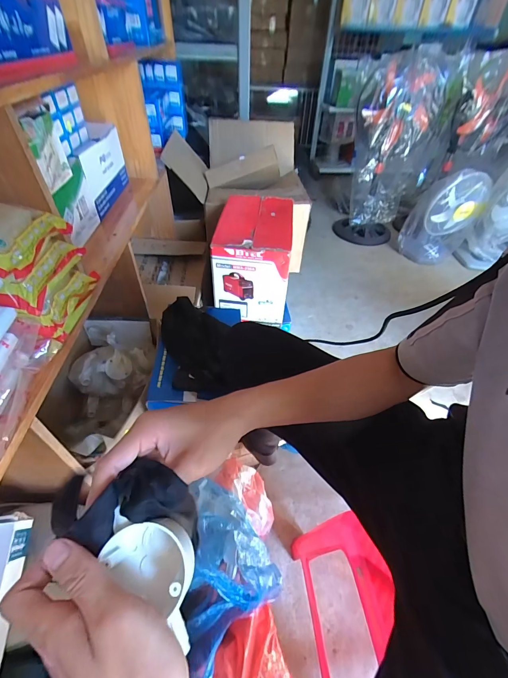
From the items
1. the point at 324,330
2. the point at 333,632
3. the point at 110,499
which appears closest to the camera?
the point at 110,499

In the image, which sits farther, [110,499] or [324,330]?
[324,330]

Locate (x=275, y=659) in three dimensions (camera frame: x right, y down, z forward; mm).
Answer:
(40, 589, 563)

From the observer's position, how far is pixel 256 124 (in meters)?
1.15

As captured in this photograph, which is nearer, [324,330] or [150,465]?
[150,465]

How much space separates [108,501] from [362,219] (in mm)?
2127

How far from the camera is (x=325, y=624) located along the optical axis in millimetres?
751

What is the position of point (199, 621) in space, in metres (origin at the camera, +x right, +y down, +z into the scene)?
(-0.098, 0.504, 0.546)

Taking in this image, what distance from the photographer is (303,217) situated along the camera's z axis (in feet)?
3.75

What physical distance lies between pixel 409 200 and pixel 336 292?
3.456 feet

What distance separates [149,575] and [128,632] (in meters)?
0.05

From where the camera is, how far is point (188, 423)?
265mm

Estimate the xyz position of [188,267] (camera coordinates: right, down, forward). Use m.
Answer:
(-0.243, -0.266, 1.138)

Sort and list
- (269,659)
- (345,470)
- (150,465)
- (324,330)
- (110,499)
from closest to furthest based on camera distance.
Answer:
(110,499), (150,465), (345,470), (269,659), (324,330)

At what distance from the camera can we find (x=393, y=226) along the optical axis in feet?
6.92

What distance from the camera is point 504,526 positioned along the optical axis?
27.4 centimetres

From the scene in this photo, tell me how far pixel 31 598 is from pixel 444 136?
2.63 meters

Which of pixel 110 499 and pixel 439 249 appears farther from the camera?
pixel 439 249

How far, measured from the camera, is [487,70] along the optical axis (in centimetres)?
143.2

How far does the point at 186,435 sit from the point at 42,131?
55.1 cm

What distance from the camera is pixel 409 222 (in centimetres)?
190.1

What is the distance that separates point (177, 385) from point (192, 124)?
145.5 cm

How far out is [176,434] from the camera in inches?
10.10
